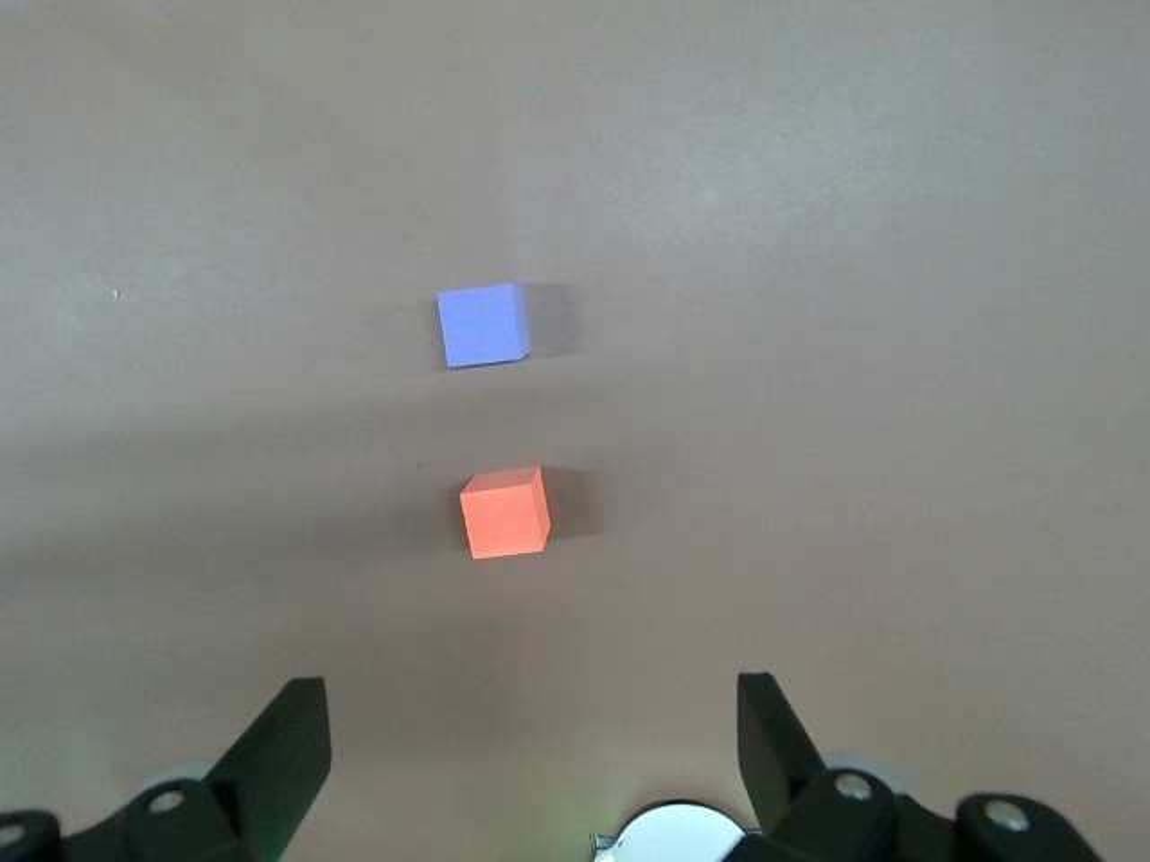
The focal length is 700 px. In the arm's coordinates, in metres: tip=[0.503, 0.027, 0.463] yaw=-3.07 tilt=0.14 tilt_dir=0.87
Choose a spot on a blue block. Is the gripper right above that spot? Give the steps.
Blue block: pixel (480, 318)
Spot straight below the gripper: (613, 388)
Gap right in the picture: about -0.103 m
Gap up in the picture: about 0.066 m
Picture right, in the arm's axes = (cos(yaw), sin(yaw)) = (cos(-3.07), sin(-3.07)) = (-0.997, -0.072)
Picture up, in the arm's axes = (-sin(yaw), cos(yaw)) = (0.072, -0.997)
Move = gap right * picture right + gap up * picture up = -0.103 * (-0.997, -0.072) + 0.066 * (0.072, -0.997) = (0.107, -0.058) m
Goal = tip + move = (0.503, 0.027) + (0.107, -0.058) = (0.610, -0.031) m
Length of the move = sqrt(0.107^2 + (-0.058)^2) = 0.122 m
Lined up (within 0.02 m)? 0.122 >= 0.02, so no
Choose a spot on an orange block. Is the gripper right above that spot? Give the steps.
Orange block: pixel (505, 503)
Spot straight below the gripper: (613, 388)
Gap right in the picture: about -0.089 m
Gap up in the picture: about -0.089 m
Picture right, in the arm's axes = (cos(yaw), sin(yaw)) = (cos(-3.07), sin(-3.07)) = (-0.997, -0.072)
Picture up, in the arm's axes = (-sin(yaw), cos(yaw)) = (0.072, -0.997)
Move = gap right * picture right + gap up * picture up = -0.089 * (-0.997, -0.072) + (-0.089) * (0.072, -0.997) = (0.082, 0.095) m
Goal = tip + move = (0.503, 0.027) + (0.082, 0.095) = (0.585, 0.122) m
Length of the move = sqrt(0.082^2 + 0.095^2) = 0.125 m
Lined up (within 0.02 m)? 0.125 >= 0.02, so no
